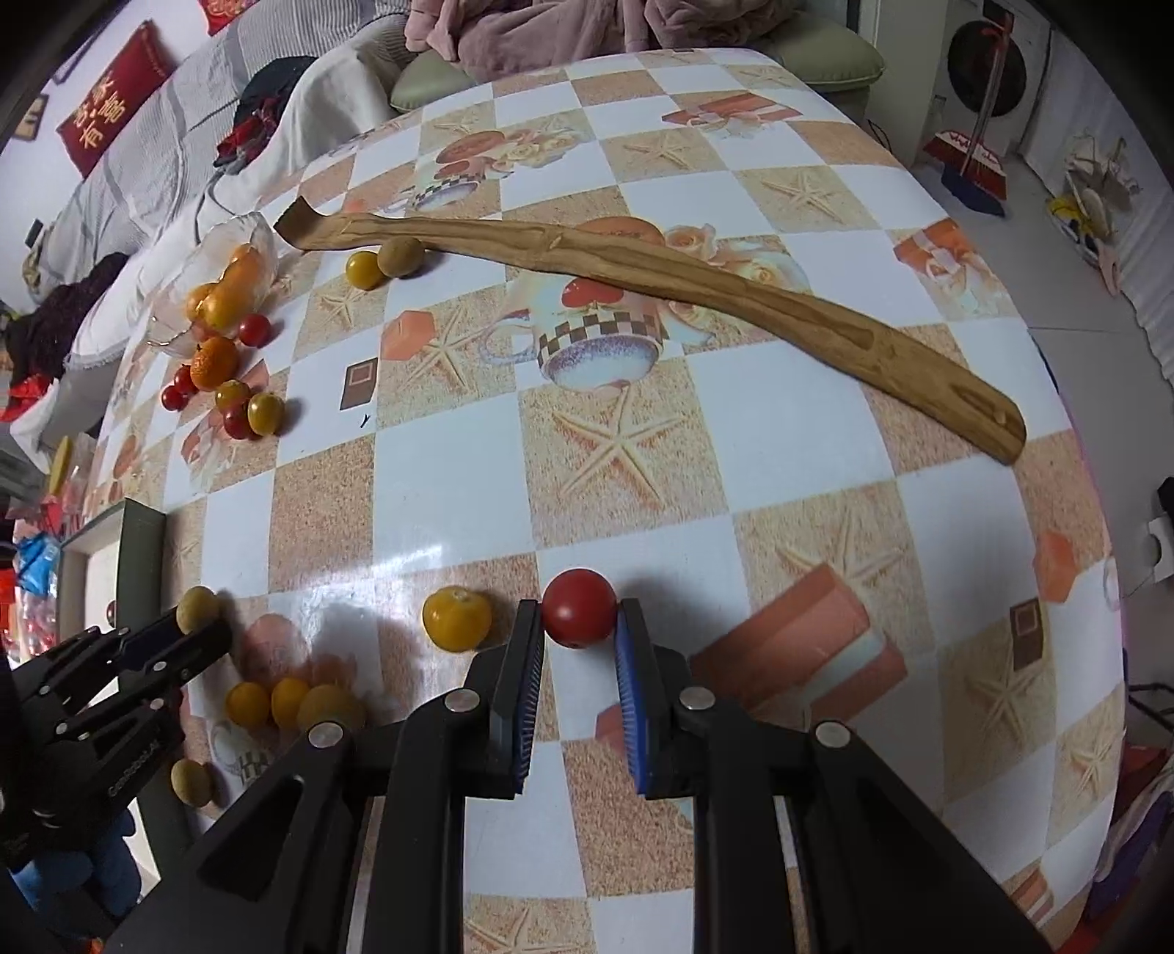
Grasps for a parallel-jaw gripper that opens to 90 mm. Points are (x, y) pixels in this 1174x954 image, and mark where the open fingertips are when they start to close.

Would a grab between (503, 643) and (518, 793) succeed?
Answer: No

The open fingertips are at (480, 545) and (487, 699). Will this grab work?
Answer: Yes

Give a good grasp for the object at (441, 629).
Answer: [[463, 686], [472, 558]]

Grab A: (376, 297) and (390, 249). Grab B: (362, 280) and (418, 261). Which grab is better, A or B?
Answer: A

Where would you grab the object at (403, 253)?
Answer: [[344, 287], [440, 254]]

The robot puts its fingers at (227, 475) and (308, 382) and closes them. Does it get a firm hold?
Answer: Yes

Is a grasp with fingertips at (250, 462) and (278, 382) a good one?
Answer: Yes

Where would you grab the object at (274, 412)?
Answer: [[246, 457], [266, 388]]

